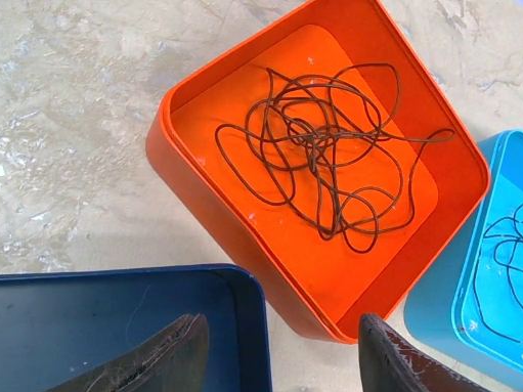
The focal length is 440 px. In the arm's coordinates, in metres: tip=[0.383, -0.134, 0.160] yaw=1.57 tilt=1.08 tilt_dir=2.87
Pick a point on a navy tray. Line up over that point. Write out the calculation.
Navy tray: pixel (17, 338)
Where the gripper would land: (186, 327)
Gap right in the picture ≈ -0.090 m
Gap up in the picture ≈ -0.007 m
Picture right, in the arm's axes = (cos(yaw), sin(yaw)) = (cos(1.57), sin(1.57)) = (0.001, 1.000)
Picture up, in the arm's axes = (-sin(yaw), cos(yaw)) = (-1.000, 0.001)
Move = gap right * picture right + gap up * picture up = -0.090 * (0.001, 1.000) + (-0.007) * (-1.000, 0.001) = (0.007, -0.090) m
New position = tip + move = (0.383, -0.134) + (0.007, -0.090) = (0.390, -0.224) m
Length of the move = sqrt(0.007^2 + (-0.090)^2) = 0.090 m
Lined up already (within 0.02 m)? 0.090 >= 0.02, so no
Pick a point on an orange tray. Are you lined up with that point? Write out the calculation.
Orange tray: pixel (212, 205)
Where the gripper would land: (186, 327)
Gap right in the picture ≈ 0.002 m
Gap up in the picture ≈ 0.069 m
Picture right, in the arm's axes = (cos(yaw), sin(yaw)) = (cos(1.57), sin(1.57)) = (0.001, 1.000)
Picture up, in the arm's axes = (-sin(yaw), cos(yaw)) = (-1.000, 0.001)
Move = gap right * picture right + gap up * picture up = 0.002 * (0.001, 1.000) + 0.069 * (-1.000, 0.001) = (-0.069, 0.002) m
New position = tip + move = (0.383, -0.134) + (-0.069, 0.002) = (0.314, -0.132) m
Length of the move = sqrt((-0.069)^2 + 0.002^2) = 0.069 m
Lined up (within 0.02 m)? 0.069 >= 0.02, so no
